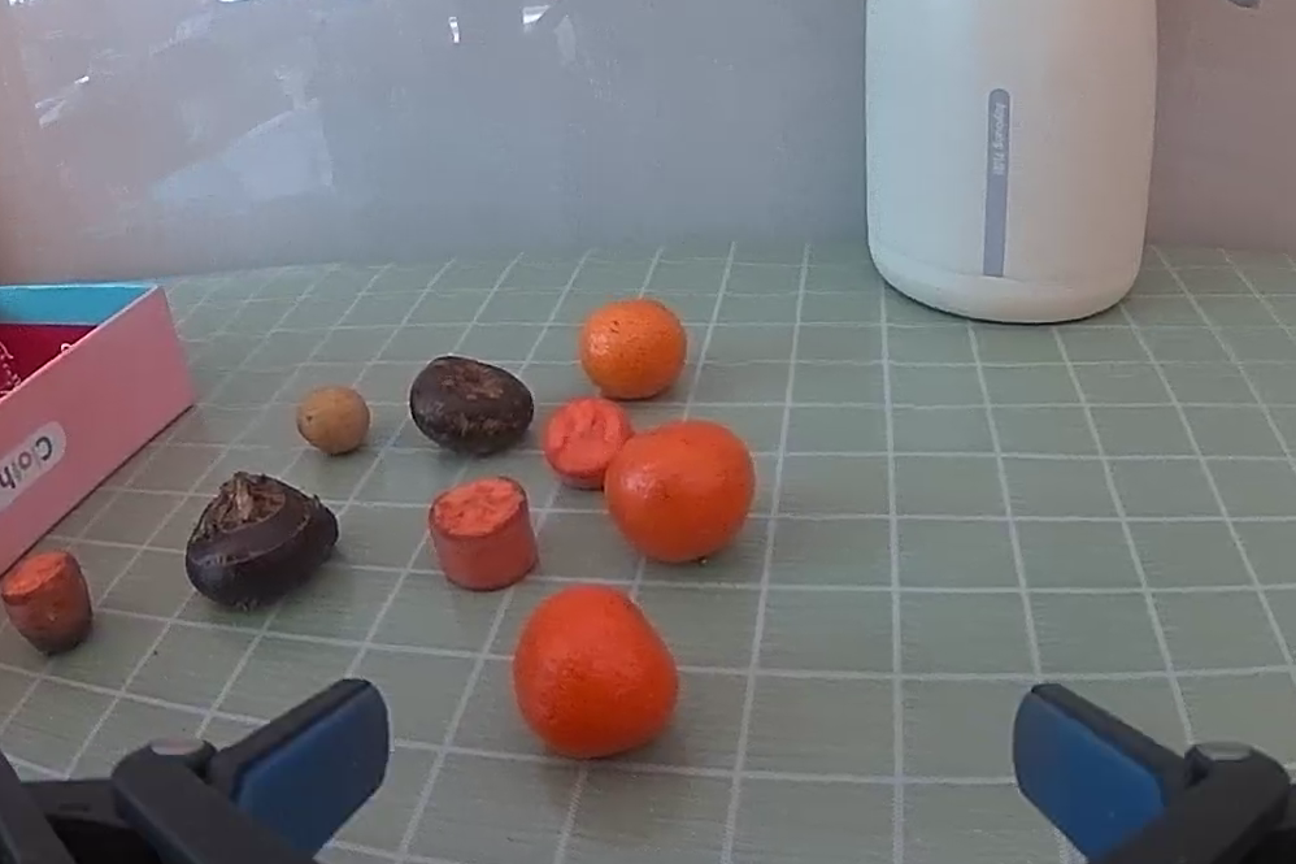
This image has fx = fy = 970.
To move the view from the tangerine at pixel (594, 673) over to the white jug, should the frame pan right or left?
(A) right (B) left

(A)

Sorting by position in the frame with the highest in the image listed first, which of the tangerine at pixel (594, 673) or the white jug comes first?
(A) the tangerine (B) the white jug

(B)

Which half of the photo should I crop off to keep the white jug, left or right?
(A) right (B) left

(B)

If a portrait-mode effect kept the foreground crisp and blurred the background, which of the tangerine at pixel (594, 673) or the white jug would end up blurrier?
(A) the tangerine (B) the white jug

(B)

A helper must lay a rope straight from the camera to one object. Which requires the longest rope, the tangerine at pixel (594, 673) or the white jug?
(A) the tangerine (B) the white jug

(B)

